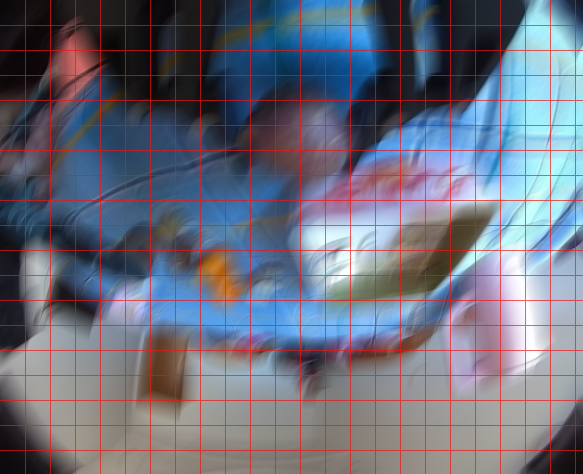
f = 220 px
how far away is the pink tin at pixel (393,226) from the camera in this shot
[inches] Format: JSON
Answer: {"answer_in": 8.0}
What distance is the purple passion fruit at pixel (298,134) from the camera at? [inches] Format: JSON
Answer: {"answer_in": 3.0}
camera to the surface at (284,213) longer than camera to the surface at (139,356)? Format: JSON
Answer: {"answer": false}
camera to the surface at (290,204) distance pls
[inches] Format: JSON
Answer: {"answer_in": 7.3}
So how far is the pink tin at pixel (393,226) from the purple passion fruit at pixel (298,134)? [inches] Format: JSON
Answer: {"answer_in": 6.3}
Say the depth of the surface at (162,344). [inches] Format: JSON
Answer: {"answer_in": 126.2}
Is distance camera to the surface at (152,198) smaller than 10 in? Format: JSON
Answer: {"answer": true}
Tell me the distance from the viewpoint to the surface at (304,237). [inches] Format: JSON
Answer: {"answer_in": 6.7}
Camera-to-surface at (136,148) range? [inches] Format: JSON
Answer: {"answer_in": 5.3}
